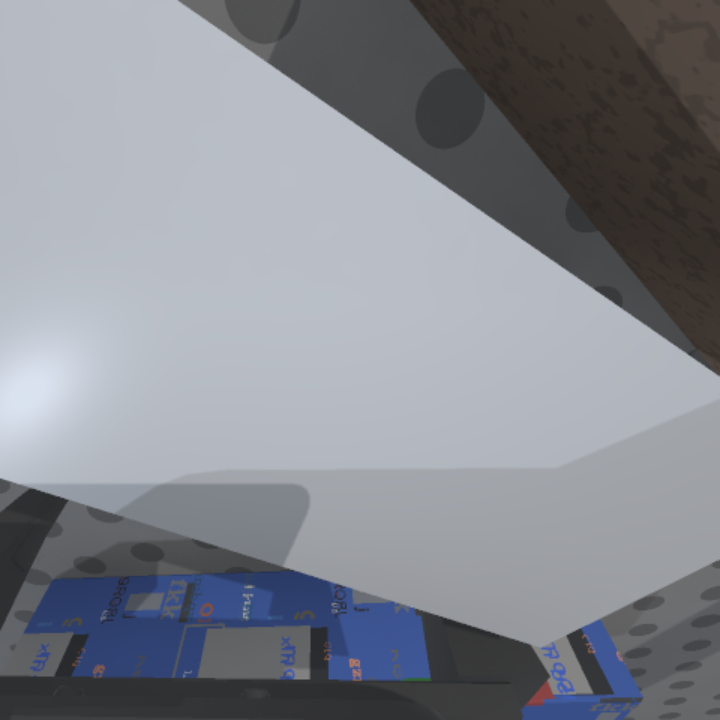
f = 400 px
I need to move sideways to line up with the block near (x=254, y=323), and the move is two centimetres right.
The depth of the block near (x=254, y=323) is four centimetres.
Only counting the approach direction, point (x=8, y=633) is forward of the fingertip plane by one centimetre.
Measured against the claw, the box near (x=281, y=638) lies right.
